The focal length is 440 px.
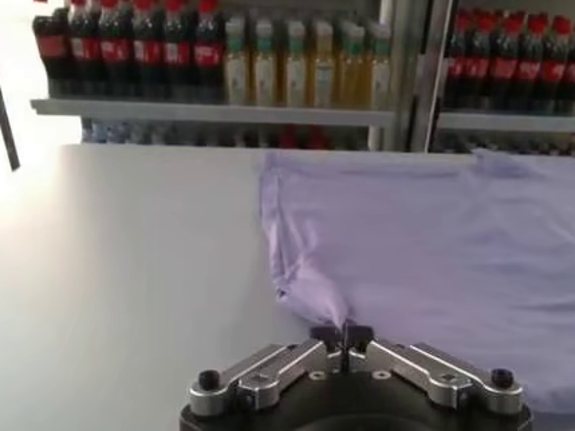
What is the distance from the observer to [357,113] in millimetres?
1126

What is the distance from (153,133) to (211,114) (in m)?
0.271

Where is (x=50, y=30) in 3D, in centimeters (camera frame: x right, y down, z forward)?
(-54.0, -42.3, 104.6)

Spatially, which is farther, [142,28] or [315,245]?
[142,28]

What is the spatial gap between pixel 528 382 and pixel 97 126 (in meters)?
1.365

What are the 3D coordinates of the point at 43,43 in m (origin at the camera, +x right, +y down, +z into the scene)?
(-0.563, -0.397, 1.059)

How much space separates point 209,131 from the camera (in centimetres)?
136.3

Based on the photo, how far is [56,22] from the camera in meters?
1.043

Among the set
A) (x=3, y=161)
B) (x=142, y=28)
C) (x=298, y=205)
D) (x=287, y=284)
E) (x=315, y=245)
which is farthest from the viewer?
(x=3, y=161)

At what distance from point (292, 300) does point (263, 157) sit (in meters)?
0.310

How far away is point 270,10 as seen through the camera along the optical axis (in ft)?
4.178

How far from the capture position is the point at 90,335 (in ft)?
0.990

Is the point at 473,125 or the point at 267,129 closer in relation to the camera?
the point at 473,125

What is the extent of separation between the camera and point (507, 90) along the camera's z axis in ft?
3.802

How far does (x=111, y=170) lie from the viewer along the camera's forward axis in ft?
1.792

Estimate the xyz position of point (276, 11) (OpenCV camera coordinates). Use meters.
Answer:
(-0.029, -0.575, 1.259)

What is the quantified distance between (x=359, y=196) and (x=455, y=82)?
788 millimetres

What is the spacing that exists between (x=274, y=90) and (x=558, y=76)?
2.466 feet

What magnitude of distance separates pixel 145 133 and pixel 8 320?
1056 mm

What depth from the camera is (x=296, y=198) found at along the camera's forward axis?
49.1 centimetres

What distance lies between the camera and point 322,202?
1.587ft

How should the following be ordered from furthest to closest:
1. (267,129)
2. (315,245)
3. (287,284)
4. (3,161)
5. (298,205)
(3,161) → (267,129) → (298,205) → (315,245) → (287,284)
